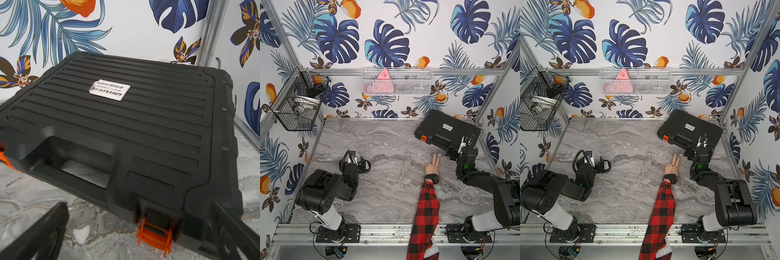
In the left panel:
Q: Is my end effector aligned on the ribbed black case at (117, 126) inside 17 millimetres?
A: No.
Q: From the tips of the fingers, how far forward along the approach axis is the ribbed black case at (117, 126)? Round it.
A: The forward distance from the fingertips along the approach axis to the ribbed black case at (117, 126) is 11 centimetres.
